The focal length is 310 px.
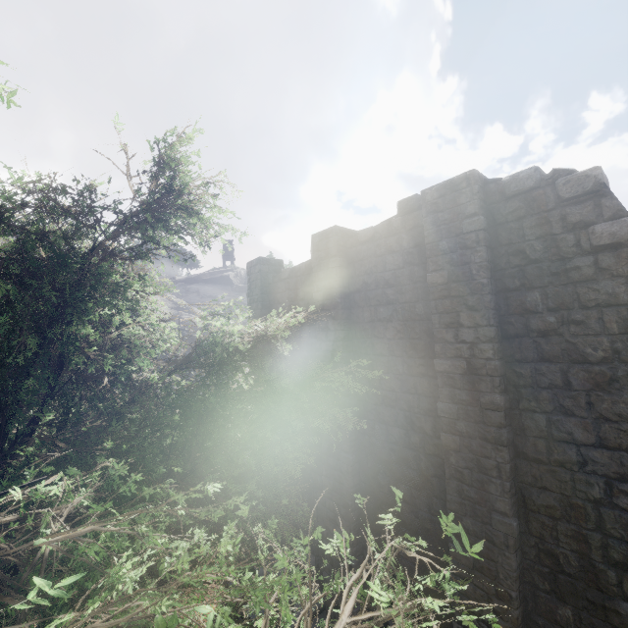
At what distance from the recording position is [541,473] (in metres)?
5.95

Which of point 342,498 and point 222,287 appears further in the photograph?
point 222,287

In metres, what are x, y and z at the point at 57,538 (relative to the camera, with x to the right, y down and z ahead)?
(-1.27, 1.11, 1.55)

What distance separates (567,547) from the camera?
5.62 metres

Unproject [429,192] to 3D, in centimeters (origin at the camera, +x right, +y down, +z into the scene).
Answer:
(272, -286, 740)

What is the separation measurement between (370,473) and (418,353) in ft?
12.9

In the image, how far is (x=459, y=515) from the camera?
6.73m

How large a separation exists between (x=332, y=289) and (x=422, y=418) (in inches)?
178

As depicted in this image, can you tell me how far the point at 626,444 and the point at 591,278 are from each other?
9.05ft

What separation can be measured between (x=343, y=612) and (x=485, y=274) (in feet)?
21.2

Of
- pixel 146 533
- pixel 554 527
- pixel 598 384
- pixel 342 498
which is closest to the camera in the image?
pixel 146 533

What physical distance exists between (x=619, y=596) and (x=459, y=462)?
2827 millimetres

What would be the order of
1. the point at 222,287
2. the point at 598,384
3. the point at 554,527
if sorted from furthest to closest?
the point at 222,287 → the point at 554,527 → the point at 598,384

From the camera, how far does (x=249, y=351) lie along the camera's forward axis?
4992mm

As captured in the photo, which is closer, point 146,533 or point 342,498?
point 146,533

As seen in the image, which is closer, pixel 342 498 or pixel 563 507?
pixel 563 507

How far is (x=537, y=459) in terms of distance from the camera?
6004mm

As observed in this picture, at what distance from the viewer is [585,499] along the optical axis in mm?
5449

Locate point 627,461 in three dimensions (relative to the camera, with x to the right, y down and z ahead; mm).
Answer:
(5051, 2379, 5059)

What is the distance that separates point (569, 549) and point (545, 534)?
0.37 m

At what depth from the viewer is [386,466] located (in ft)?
28.6

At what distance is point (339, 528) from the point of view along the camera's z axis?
9.55 meters

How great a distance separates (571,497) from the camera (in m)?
5.59
